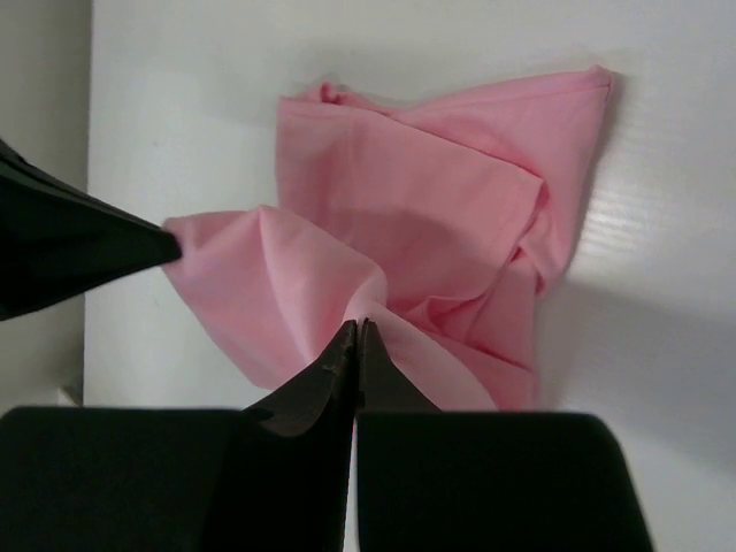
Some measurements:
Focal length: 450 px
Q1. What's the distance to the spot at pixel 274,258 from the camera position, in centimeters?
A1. 20.6 cm

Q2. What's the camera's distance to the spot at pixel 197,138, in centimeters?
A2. 42.1 cm

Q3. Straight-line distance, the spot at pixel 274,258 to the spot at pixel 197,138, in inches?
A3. 10.8 in

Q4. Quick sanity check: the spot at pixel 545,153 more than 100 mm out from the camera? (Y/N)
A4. Y

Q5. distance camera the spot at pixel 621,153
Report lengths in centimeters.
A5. 21.9 cm

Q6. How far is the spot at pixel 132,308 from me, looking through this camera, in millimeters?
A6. 536 mm

